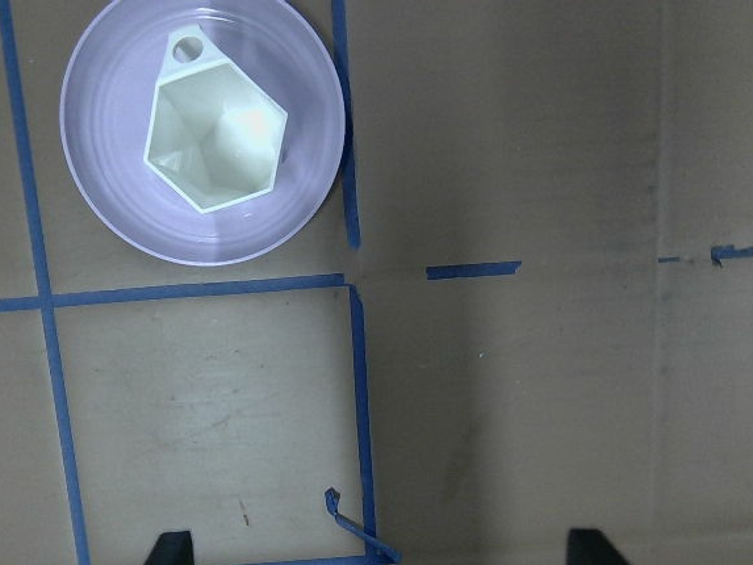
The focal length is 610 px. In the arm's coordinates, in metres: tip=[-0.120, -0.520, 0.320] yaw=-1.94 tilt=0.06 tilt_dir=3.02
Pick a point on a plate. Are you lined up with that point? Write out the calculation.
Plate: at (270, 40)
Where the gripper would land: (345, 322)
Error right in the picture ≈ -0.053 m
Error up in the picture ≈ 0.208 m
Picture right, in the arm's axes = (cos(yaw), sin(yaw)) = (cos(-1.94), sin(-1.94)) = (-0.361, -0.933)
Picture up, in the arm's axes = (-sin(yaw), cos(yaw)) = (0.933, -0.361)
Move = error right × picture right + error up × picture up = -0.053 × (-0.361, -0.933) + 0.208 × (0.933, -0.361) = (0.213, -0.026) m
New position = tip + move = (-0.120, -0.520) + (0.213, -0.026) = (0.093, -0.546) m
Length of the move = √(0.213² + (-0.026)²) = 0.215 m
Lined up (within 0.02 m)? 0.215 ≥ 0.02, so no
